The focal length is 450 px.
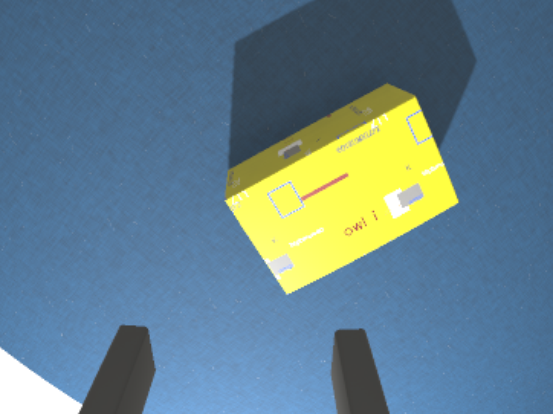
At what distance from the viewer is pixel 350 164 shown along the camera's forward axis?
1.253 feet

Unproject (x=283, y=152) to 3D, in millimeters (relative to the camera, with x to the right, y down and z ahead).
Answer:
(6, -52, 418)

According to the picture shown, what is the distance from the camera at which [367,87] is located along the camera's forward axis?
439mm

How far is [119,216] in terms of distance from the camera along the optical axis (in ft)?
1.562

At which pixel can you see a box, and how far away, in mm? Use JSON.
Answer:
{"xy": [341, 187], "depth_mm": 390}

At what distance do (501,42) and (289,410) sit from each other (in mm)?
559

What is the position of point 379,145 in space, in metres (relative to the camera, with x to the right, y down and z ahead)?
(0.089, -0.052, 0.377)

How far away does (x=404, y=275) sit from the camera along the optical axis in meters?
0.531

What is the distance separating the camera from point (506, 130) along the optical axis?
467 mm

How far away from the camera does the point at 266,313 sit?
53.8 centimetres

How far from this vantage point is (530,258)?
54.0cm

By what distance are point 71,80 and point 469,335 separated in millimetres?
601

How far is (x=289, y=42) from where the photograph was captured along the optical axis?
1.366 ft
